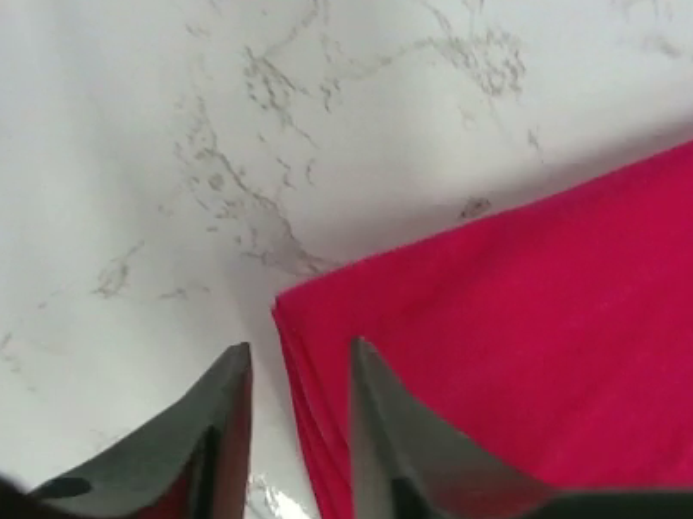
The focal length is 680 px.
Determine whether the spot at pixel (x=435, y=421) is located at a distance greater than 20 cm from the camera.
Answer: no
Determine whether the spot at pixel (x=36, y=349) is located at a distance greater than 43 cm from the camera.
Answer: no
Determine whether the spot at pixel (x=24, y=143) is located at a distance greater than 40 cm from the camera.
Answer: no
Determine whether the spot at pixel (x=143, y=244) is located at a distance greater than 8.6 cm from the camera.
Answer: yes
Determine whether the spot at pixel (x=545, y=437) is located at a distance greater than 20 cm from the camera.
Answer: no
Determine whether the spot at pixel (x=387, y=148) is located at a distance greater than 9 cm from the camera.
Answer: yes
